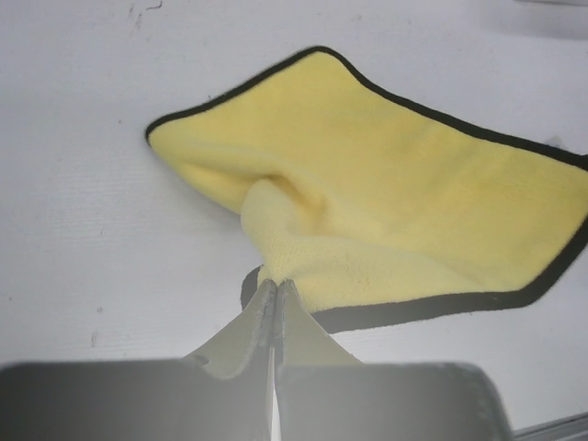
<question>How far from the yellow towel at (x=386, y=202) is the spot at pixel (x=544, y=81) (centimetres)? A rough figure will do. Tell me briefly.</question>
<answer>Just about 28 cm.</answer>
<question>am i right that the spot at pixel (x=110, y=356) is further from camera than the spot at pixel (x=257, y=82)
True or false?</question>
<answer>False</answer>
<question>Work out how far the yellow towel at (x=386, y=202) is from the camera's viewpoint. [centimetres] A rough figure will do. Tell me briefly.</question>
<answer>33 cm from the camera.</answer>
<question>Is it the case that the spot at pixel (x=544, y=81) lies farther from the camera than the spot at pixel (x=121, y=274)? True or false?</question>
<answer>True</answer>
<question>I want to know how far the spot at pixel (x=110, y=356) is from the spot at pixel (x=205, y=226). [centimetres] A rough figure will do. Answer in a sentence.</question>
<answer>I'd say 13 cm.</answer>
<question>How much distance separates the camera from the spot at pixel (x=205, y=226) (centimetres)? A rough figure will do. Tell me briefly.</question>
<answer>About 31 cm from the camera.</answer>
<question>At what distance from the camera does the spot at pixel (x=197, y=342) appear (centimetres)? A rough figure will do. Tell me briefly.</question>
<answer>Depth: 30 cm.</answer>
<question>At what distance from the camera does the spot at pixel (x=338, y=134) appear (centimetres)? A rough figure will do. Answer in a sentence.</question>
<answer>The spot at pixel (x=338, y=134) sits about 34 cm away.</answer>
